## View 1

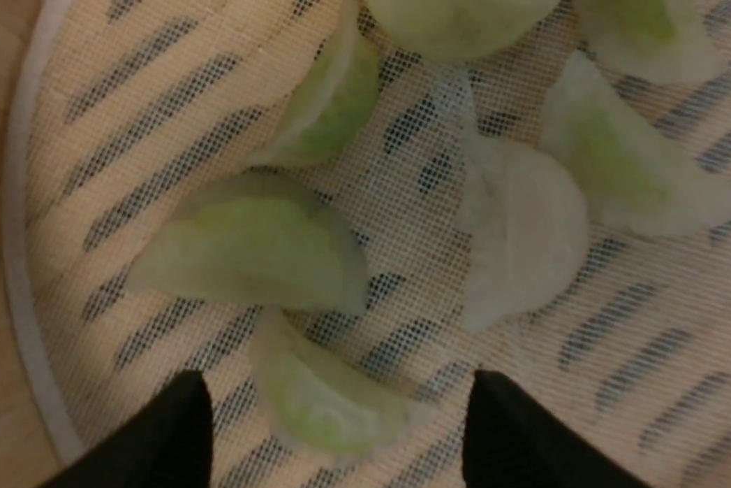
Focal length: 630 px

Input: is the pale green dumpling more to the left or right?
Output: Right
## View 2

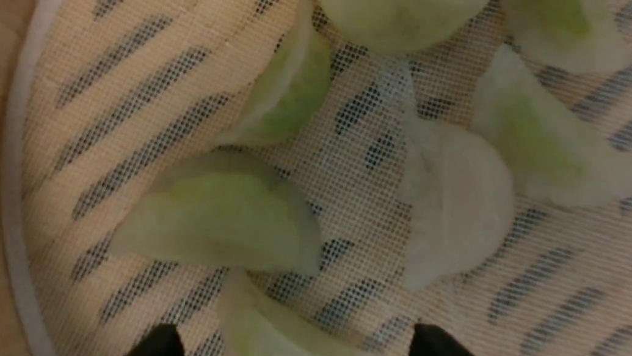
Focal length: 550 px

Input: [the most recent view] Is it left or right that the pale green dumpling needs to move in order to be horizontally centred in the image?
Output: Left
